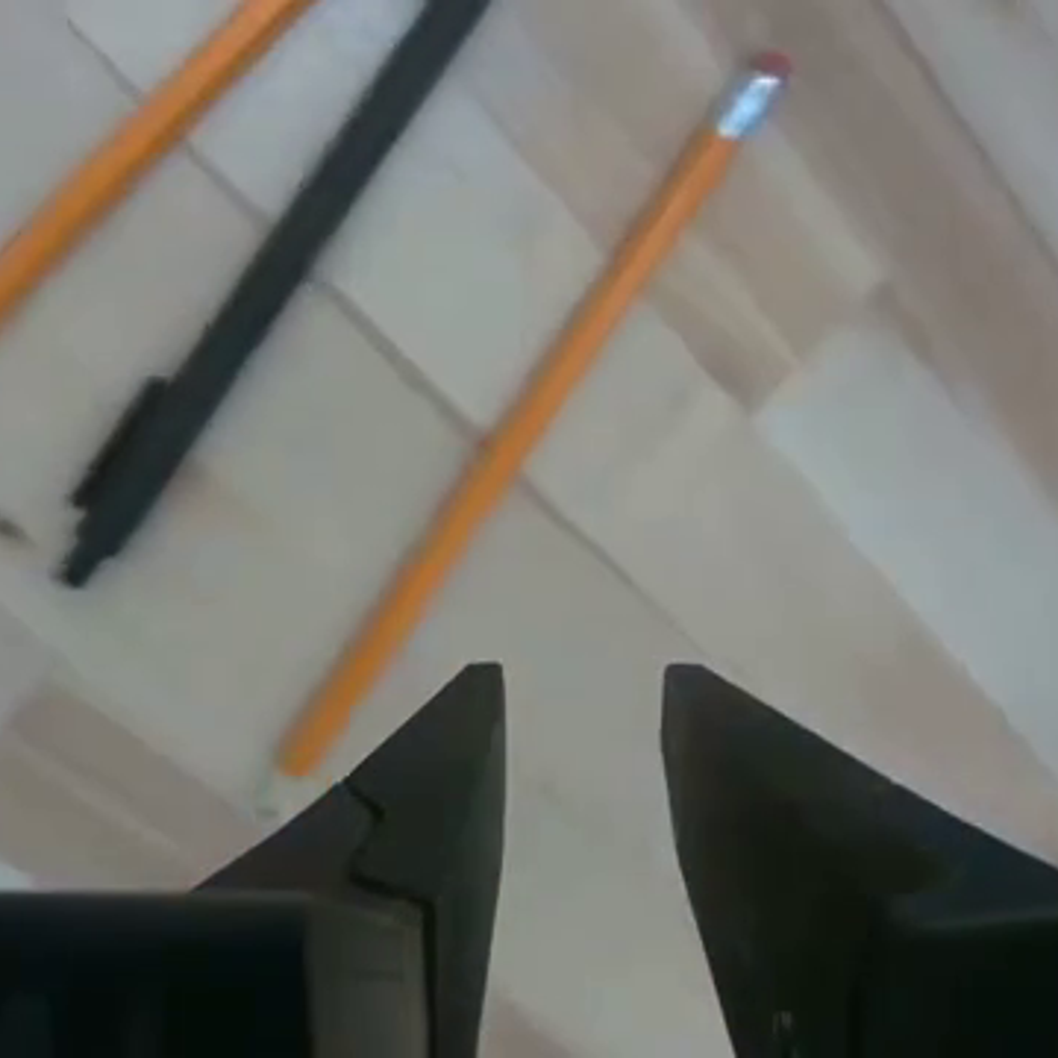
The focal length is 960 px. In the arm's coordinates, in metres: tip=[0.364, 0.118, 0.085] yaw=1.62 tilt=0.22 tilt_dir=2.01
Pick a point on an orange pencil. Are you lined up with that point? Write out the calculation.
Orange pencil: at (480, 489)
Spot straight below the gripper: (456, 501)
Error right in the picture ≈ 0.005 m
Error up in the picture ≈ 0.002 m
Picture right, in the arm's axes = (cos(yaw), sin(yaw)) = (cos(1.62), sin(1.62)) = (-0.049, 0.999)
Picture up, in the arm's axes = (-sin(yaw), cos(yaw)) = (-0.999, -0.049)
Move = error right · picture right + error up · picture up = 0.005 · (-0.049, 0.999) + 0.002 · (-0.999, -0.049) = (-0.002, 0.005) m
Goal = tip + move = (0.364, 0.118) + (-0.002, 0.005) = (0.362, 0.123) m
Distance to move = √((-0.002)² + 0.005²) = 0.005 m
Lined up (within 0.02 m)? 0.005 < 0.02, so yes
